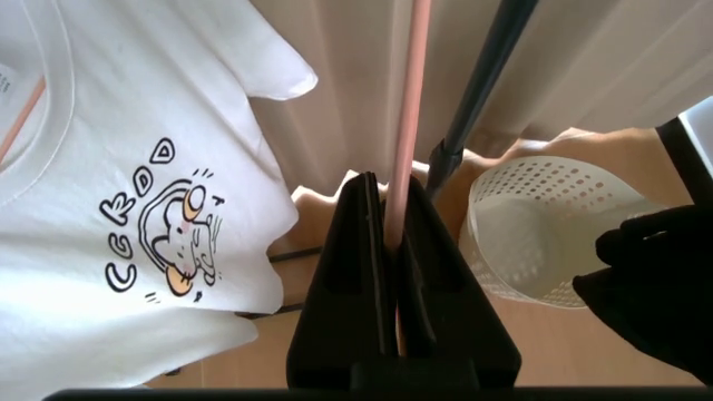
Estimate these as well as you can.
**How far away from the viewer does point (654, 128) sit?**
139.3 centimetres.

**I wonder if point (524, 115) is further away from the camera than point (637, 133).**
No.

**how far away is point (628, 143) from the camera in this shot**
137.9 centimetres.

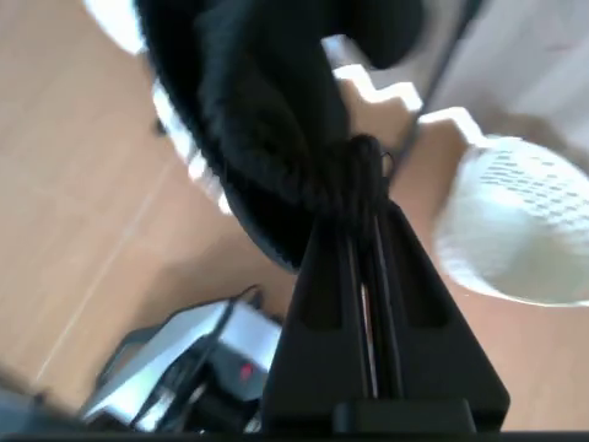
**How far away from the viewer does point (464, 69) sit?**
107.0 centimetres.

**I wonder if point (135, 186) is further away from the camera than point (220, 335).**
Yes.

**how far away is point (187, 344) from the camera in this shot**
100.6 centimetres.

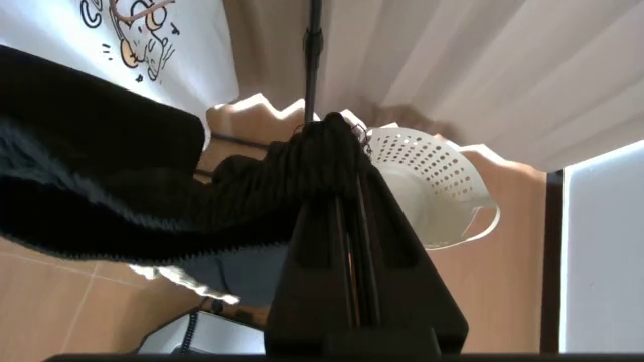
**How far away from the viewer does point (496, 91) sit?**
101.0 centimetres.

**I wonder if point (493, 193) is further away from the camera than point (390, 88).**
Yes.

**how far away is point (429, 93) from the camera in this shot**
112.3 centimetres.

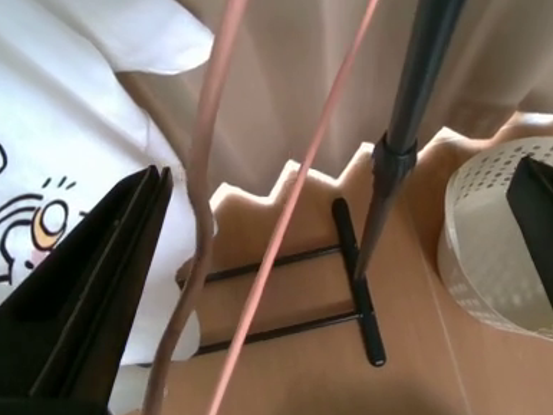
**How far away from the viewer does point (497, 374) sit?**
107.9 centimetres.

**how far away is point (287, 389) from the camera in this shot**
110.8 centimetres.

